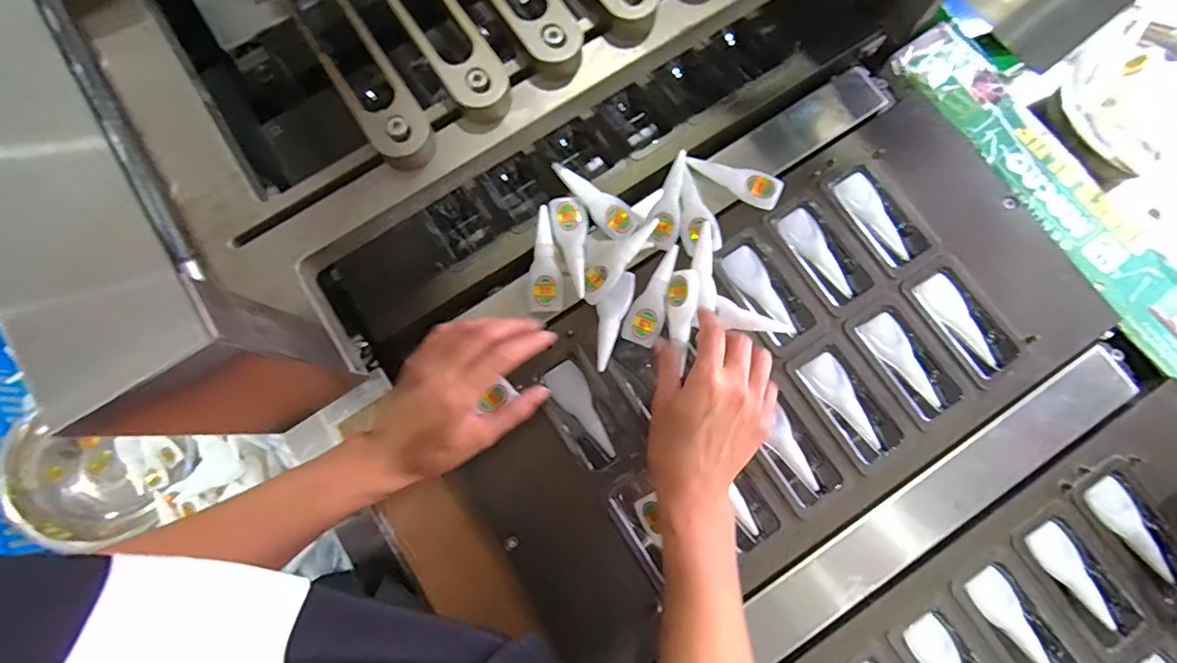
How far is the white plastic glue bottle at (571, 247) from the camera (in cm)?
43.1
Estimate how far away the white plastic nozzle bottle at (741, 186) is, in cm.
45.2
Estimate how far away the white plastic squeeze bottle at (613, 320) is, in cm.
42.7
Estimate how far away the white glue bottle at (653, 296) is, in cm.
42.9
